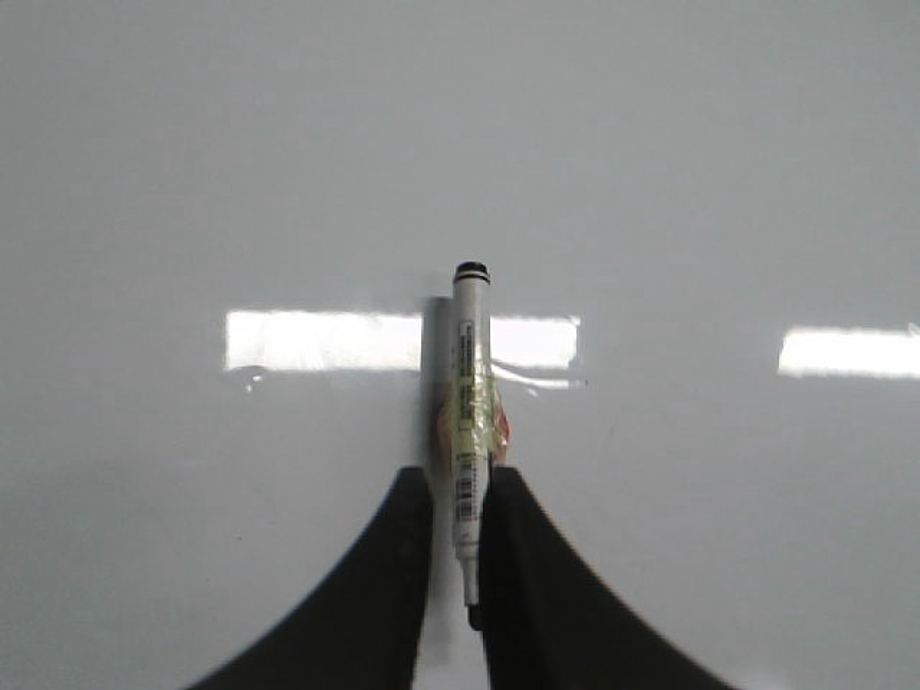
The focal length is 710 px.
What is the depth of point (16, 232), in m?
0.24
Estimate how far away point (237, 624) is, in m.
0.22
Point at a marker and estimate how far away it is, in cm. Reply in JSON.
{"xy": [470, 362], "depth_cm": 25.5}
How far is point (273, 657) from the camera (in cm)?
6.4
